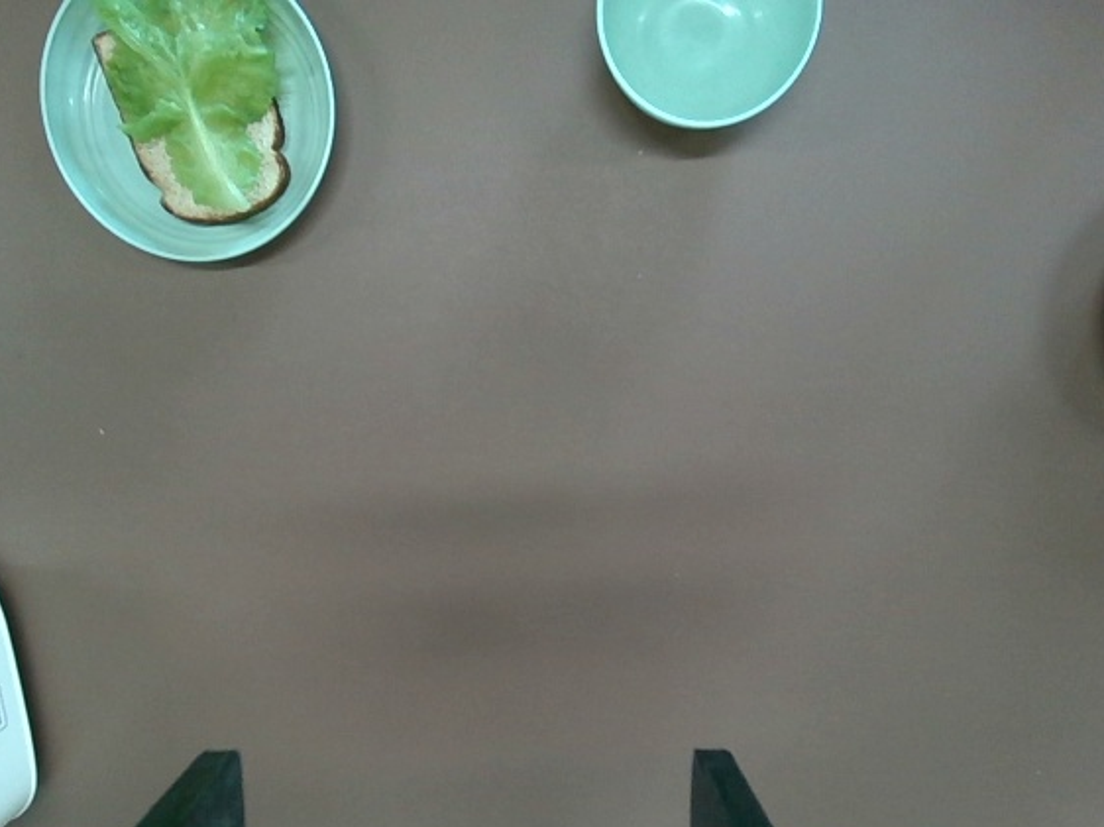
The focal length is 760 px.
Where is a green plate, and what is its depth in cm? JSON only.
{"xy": [93, 152], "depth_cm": 52.4}
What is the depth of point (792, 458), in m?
0.555
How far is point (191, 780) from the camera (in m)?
0.135
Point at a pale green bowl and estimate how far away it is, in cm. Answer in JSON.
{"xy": [700, 63], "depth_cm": 49.7}
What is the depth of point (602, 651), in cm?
59.0
